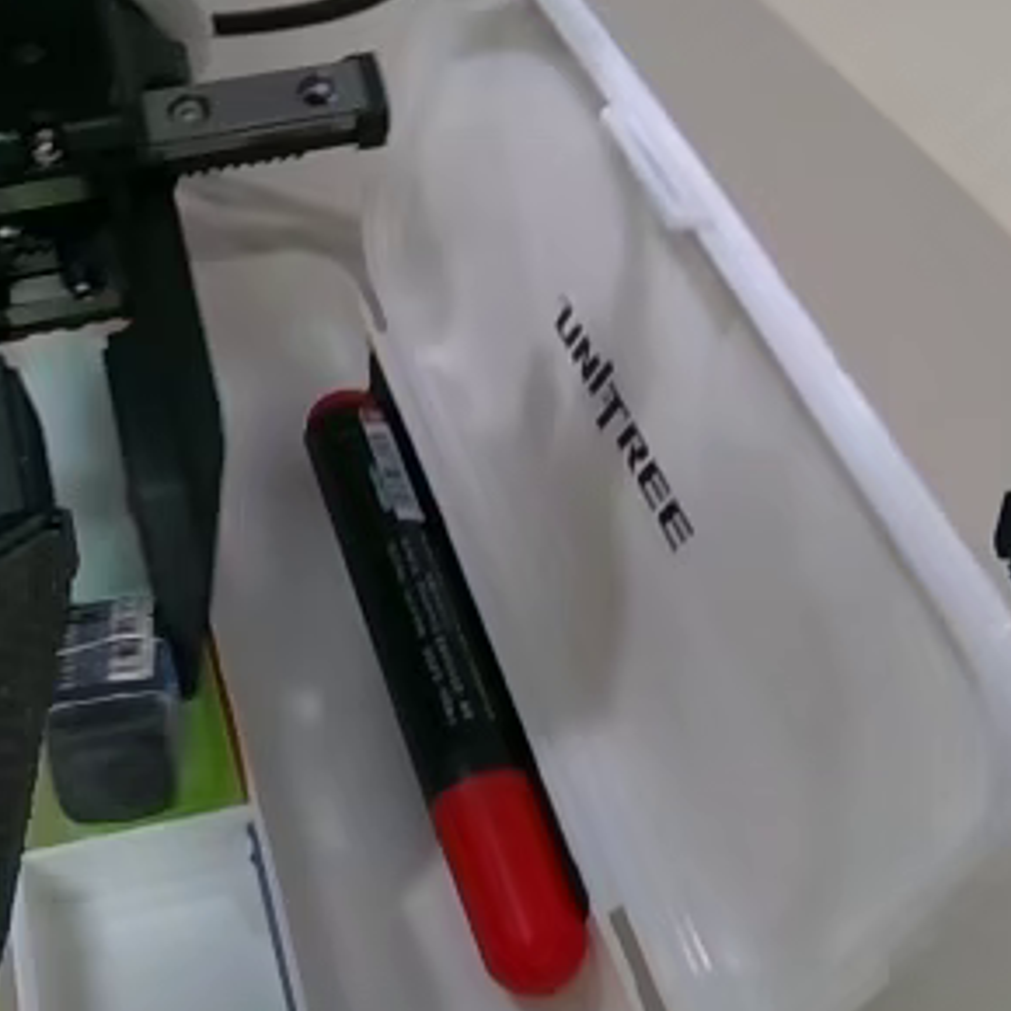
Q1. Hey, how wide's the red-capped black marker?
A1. 18mm

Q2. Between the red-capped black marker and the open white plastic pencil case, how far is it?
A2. 74mm

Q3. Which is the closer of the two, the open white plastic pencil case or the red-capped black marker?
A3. The open white plastic pencil case

